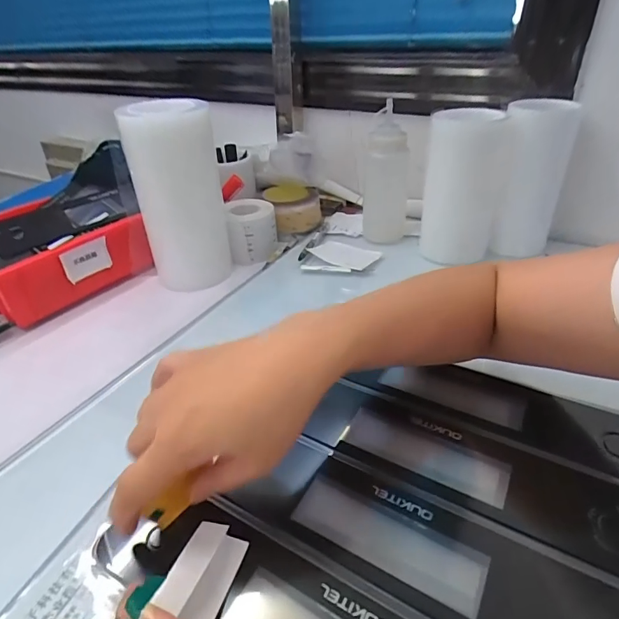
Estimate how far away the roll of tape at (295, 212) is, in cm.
75.3
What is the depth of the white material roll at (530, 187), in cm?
59.0
